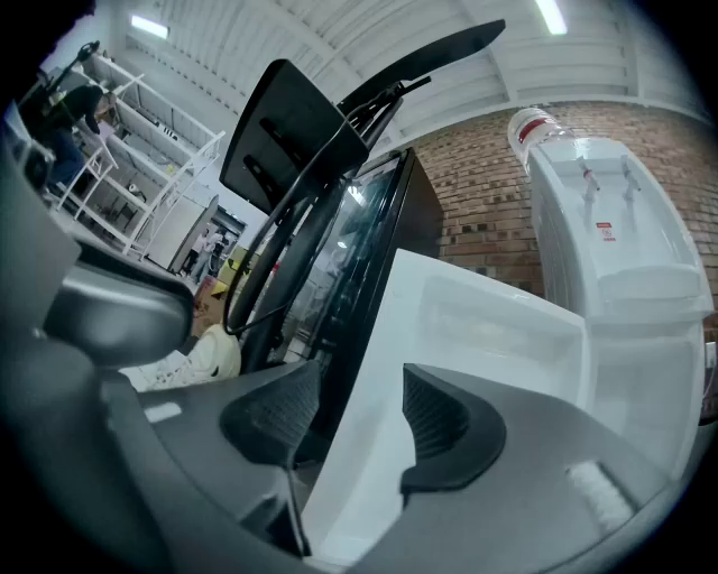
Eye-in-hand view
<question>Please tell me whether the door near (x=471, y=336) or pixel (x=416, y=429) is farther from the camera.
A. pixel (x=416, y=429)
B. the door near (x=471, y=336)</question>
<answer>B. the door near (x=471, y=336)</answer>
